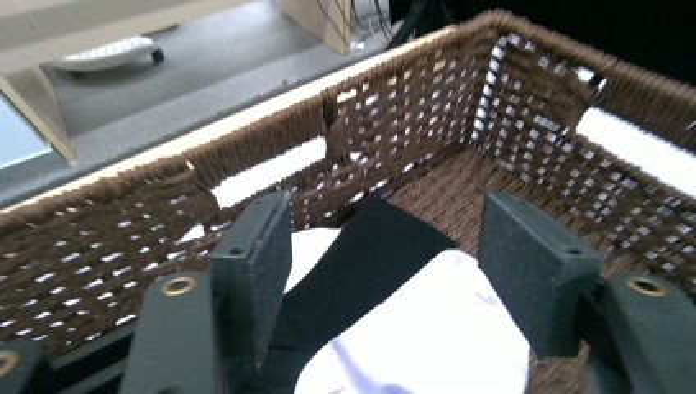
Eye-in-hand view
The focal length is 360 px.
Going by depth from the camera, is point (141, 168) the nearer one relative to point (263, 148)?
yes
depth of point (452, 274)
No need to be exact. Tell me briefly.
21 centimetres from the camera.
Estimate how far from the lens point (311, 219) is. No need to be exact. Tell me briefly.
I'd say 26 centimetres.
